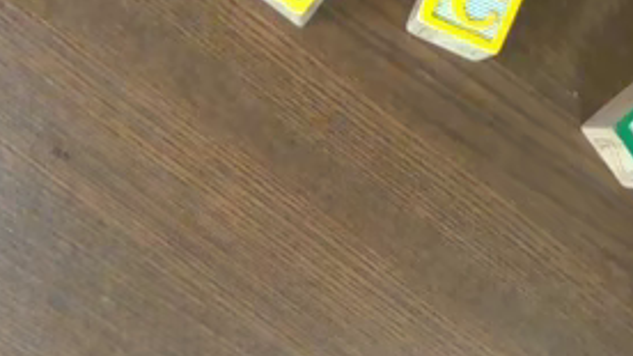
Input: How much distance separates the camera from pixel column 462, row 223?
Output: Maybe 11.0 inches.
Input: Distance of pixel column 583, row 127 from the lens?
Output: I'd say 10.8 inches.
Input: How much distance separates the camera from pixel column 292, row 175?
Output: That's 11.0 inches.
